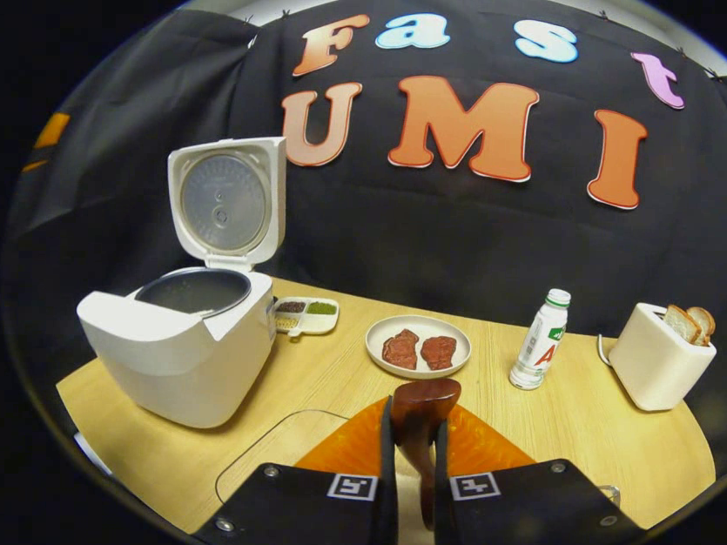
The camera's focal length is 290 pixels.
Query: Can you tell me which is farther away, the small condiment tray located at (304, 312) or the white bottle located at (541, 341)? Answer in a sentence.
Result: Of the small condiment tray located at (304, 312) and the white bottle located at (541, 341), the one sitting further away is the small condiment tray.
